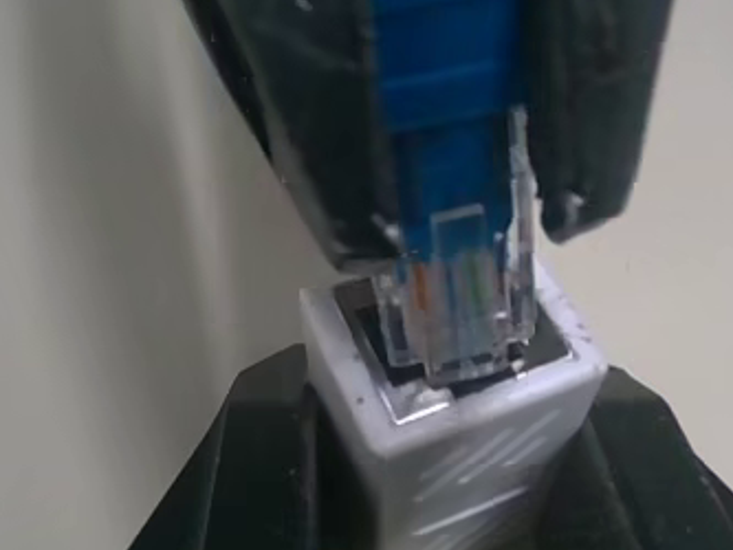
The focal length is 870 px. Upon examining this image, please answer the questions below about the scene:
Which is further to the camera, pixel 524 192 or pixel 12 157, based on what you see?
pixel 12 157

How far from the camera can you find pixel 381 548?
7.9 cm

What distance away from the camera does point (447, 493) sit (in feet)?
0.25

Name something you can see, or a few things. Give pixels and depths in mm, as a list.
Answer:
- white coupler (461, 456): 71 mm

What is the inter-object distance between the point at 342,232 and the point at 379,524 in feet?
0.10

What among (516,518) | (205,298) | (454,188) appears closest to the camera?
(454,188)

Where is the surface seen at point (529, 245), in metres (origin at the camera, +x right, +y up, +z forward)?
(0.012, 0.002, 0.062)

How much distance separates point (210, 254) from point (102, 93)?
0.04 m

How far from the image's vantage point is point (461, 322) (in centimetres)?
6.4

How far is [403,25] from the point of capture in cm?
5.2

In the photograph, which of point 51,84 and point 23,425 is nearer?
point 23,425

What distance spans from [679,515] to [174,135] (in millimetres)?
91

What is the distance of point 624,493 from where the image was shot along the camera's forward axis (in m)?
0.07

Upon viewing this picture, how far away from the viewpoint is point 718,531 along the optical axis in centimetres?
6.5

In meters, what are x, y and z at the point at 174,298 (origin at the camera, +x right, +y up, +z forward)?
(-0.025, -0.003, 0.112)

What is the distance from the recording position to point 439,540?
82 mm

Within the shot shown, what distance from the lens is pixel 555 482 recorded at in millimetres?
81
